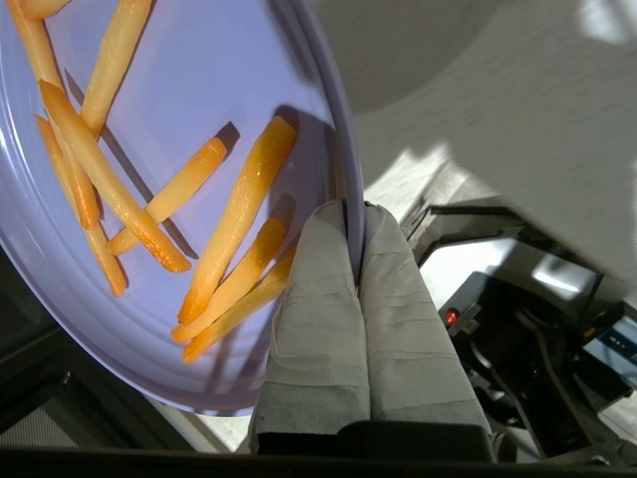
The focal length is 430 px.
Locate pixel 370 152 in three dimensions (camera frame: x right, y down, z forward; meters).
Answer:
(0.029, -0.049, 0.243)

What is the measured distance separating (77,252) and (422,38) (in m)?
0.196

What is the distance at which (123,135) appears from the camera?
0.172 metres

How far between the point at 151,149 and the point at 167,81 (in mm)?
30

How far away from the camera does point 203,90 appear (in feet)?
0.479

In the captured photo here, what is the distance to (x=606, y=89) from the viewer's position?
0.618 ft

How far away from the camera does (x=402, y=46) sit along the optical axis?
0.212 metres

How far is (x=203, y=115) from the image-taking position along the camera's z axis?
0.151 metres

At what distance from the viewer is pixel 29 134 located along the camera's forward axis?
194 mm

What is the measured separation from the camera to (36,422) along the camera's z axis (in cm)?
39.1

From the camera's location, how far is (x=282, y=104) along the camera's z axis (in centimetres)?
13.1

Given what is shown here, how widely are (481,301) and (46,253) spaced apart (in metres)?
0.852

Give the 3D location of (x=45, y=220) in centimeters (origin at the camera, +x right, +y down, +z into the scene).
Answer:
(-13.3, -0.9, 20.3)

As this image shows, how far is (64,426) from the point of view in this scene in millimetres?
403

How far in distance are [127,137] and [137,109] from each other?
1.4 cm

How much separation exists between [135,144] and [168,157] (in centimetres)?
1.7

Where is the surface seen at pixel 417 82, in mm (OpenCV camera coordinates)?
(50, -79, 216)

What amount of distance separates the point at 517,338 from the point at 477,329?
3.19 inches
